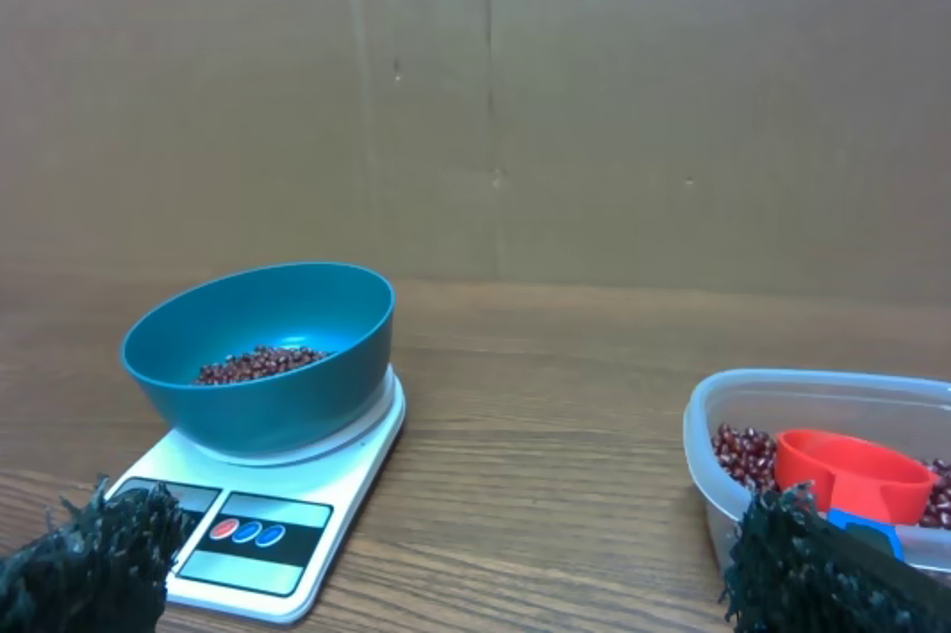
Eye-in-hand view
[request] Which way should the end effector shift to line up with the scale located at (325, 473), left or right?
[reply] Left
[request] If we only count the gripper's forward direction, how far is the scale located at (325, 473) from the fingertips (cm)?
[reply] About 20.2 centimeters
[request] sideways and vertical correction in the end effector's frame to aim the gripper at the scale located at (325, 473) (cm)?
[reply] Left: 8.4 centimeters and down: 16.2 centimeters
